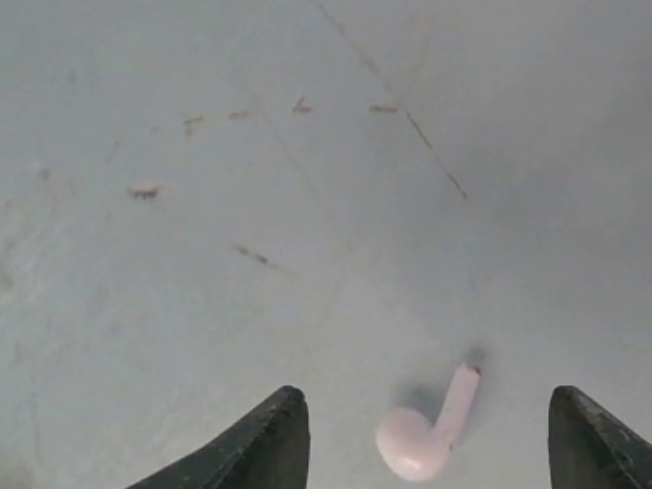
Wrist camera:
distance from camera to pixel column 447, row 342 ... 184 mm.
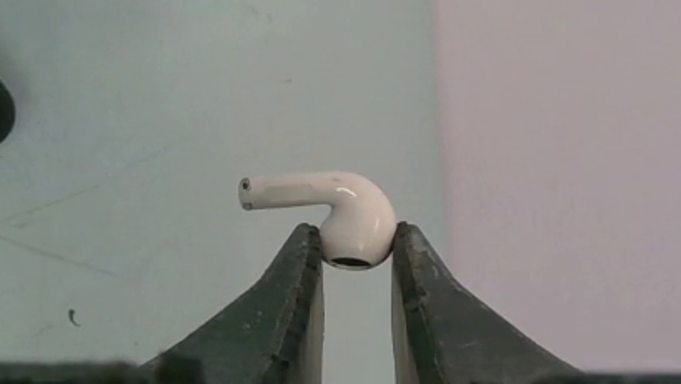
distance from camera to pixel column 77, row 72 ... 411 mm.
